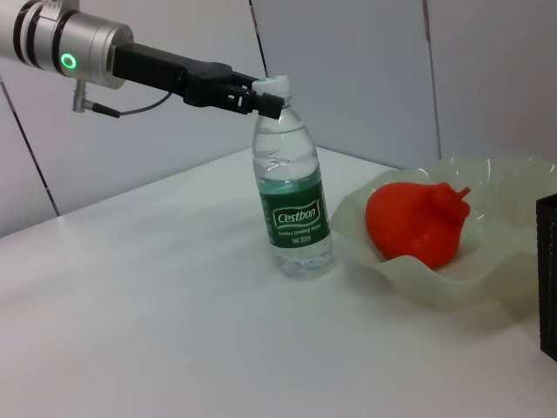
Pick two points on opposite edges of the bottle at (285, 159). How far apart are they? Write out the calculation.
Physical span ≈ 17.9 cm
Edge pixels: (269, 78), (308, 274)
Span in the image = sqrt((308 - 269)^2 + (274 - 78)^2) = 200 px
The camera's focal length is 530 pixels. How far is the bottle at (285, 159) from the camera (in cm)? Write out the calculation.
Distance from the camera = focal length * physical span / span in the image = 530 * 17.9 / 200 = 47.4 cm
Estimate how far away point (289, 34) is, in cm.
80.9
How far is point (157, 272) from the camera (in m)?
0.57
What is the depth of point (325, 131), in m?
0.83
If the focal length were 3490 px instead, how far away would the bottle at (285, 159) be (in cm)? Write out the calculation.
Distance from the camera = focal length * physical span / span in the image = 3490 * 17.9 / 200 = 312.4 cm
